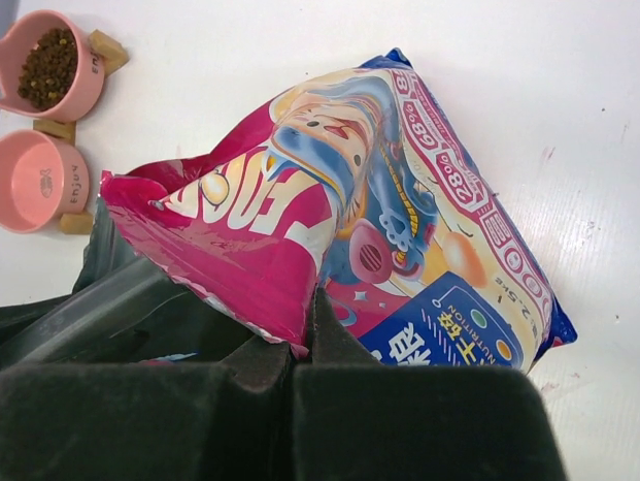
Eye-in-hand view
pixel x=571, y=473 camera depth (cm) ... 38.0
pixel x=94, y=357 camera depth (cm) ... 19.7
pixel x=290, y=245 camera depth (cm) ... 12.7
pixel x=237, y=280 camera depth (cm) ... 11.4
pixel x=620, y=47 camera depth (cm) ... 37.5
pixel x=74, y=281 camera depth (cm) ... 53.8
